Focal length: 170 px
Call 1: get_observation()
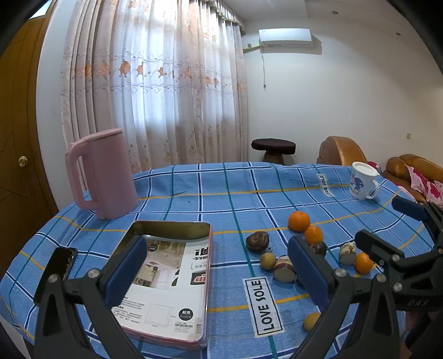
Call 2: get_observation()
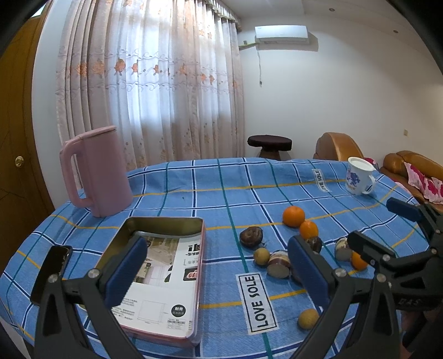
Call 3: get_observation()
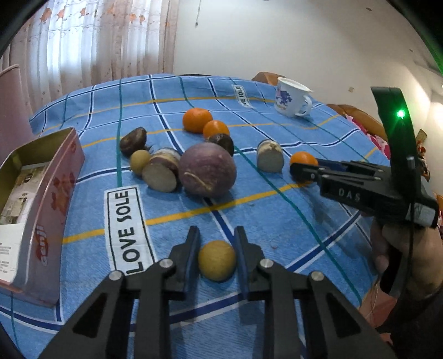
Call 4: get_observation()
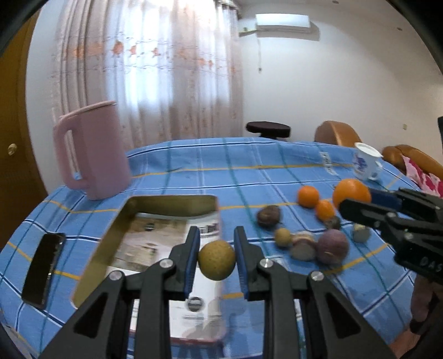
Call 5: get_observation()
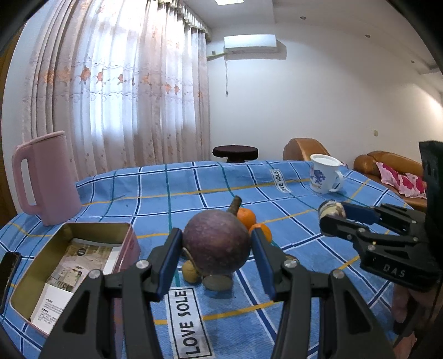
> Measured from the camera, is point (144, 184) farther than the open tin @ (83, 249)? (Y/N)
Y.
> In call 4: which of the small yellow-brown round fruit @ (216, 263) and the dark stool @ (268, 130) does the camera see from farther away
I'd go with the dark stool.
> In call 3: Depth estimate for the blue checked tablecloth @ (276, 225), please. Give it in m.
Roughly 0.141 m.
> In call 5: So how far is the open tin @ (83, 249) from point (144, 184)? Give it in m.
Estimated: 0.244 m.
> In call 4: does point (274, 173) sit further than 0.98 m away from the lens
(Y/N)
N.
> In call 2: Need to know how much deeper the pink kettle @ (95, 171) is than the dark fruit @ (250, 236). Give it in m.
About 0.054 m further away.
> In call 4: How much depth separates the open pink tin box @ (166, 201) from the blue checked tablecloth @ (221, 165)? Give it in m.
by 0.176 m
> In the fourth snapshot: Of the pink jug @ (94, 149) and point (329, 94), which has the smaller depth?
That would be the pink jug @ (94, 149).
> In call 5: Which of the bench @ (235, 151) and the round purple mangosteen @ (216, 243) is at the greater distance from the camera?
It's the bench.
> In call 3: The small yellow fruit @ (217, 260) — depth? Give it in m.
Roughly 0.097 m.
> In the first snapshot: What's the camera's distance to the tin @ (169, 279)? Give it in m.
About 0.224 m from the camera.
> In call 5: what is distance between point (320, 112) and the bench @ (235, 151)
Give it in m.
Around 1.512 m.
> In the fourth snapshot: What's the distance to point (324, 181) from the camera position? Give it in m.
Approximately 0.375 m.
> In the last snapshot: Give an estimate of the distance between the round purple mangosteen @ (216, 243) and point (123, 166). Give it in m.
Approximately 1.314 m.
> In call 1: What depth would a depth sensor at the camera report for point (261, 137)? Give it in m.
About 2.530 m.
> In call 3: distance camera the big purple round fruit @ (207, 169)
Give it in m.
I'd say 0.126 m.
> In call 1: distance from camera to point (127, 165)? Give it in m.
0.392 m, roughly.
